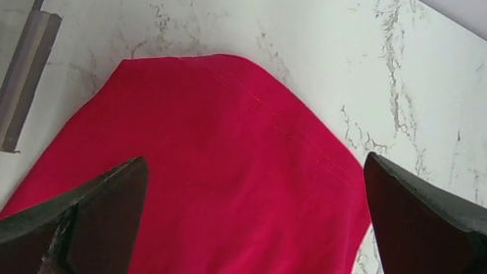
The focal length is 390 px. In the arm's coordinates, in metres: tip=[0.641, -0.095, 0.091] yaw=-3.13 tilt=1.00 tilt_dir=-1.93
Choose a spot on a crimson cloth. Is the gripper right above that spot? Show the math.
Crimson cloth: pixel (256, 220)
Where the gripper would land: (196, 155)
Offset right in the image ≈ 0.038 m
Offset up in the image ≈ -0.039 m
Image right, in the arm's axes = (cos(yaw), sin(yaw)) = (cos(-3.13), sin(-3.13)) = (-1.000, -0.012)
Image up, in the arm's axes = (-sin(yaw), cos(yaw)) = (0.012, -1.000)
Move = offset right × image right + offset up × image up = 0.038 × (-1.000, -0.012) + (-0.039) × (0.012, -1.000) = (-0.038, 0.039) m
New position = tip + move = (0.641, -0.095) + (-0.038, 0.039) = (0.603, -0.056) m
Distance to move = √((-0.038)² + 0.039²) = 0.054 m
Lined up (within 0.02 m)? 0.054 ≥ 0.02, so no
